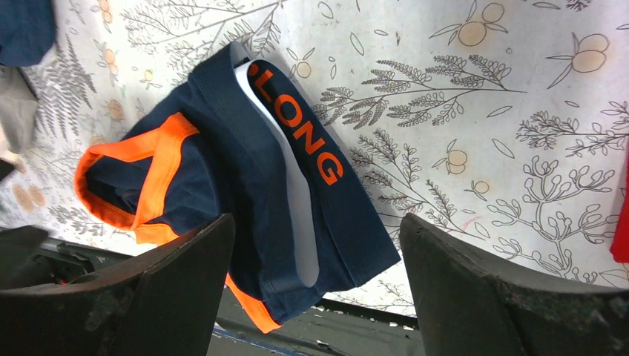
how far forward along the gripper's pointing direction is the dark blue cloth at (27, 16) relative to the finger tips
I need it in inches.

7.2

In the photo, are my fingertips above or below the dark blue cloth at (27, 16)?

below

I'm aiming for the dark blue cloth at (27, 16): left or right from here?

left

